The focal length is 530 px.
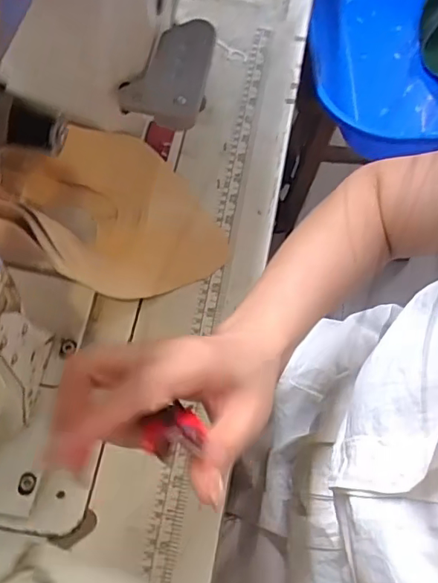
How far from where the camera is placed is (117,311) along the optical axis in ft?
1.627

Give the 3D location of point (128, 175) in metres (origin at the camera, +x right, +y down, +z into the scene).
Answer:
(-0.089, -0.115, 0.542)

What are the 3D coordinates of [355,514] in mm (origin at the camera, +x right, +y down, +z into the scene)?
(86, 140, 327)

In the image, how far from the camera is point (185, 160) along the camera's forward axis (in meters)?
0.570

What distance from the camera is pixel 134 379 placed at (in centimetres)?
24.7

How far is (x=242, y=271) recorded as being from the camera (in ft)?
1.687

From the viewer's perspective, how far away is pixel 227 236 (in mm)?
532

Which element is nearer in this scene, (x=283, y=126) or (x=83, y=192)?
(x=83, y=192)

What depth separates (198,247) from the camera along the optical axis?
20.60 inches

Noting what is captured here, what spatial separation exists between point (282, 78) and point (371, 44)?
0.528 metres

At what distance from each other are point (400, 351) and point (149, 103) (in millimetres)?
303

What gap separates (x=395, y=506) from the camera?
11.86 inches

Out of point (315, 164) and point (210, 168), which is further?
point (315, 164)

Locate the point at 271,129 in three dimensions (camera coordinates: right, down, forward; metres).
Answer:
(0.058, -0.177, 0.591)

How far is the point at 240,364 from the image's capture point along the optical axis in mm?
278

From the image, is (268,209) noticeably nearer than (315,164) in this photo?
Yes

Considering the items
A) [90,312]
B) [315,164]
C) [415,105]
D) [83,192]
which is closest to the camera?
[90,312]

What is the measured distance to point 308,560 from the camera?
0.512 metres

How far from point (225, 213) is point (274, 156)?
90 millimetres

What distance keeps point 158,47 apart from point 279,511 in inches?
19.02

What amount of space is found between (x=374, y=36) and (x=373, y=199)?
0.770 m

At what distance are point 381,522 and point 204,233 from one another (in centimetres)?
31.9

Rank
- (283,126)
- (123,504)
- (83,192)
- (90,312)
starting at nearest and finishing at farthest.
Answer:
(123,504), (90,312), (83,192), (283,126)
